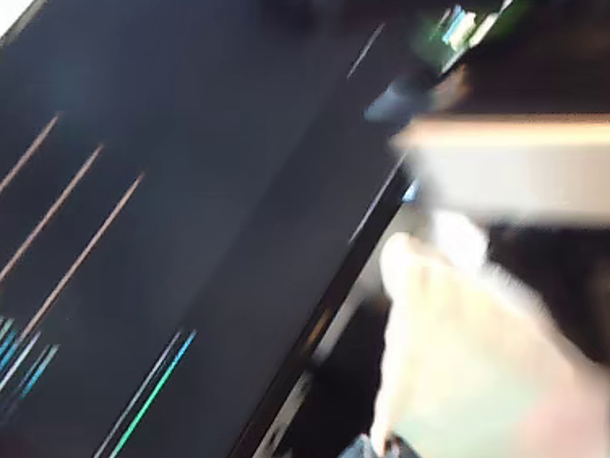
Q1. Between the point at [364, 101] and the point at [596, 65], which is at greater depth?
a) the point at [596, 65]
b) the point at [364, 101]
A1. b)

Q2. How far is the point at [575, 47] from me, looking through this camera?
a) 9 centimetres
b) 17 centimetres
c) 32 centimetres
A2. b)

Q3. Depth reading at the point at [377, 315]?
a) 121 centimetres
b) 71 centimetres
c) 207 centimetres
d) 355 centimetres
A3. b)

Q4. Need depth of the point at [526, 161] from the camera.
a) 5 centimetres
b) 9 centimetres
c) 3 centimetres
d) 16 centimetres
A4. d)

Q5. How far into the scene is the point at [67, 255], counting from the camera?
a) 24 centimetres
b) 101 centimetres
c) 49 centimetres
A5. c)

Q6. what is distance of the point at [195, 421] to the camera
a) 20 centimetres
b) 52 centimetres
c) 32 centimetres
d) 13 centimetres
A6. b)

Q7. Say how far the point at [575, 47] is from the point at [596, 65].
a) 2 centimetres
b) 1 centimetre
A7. b)

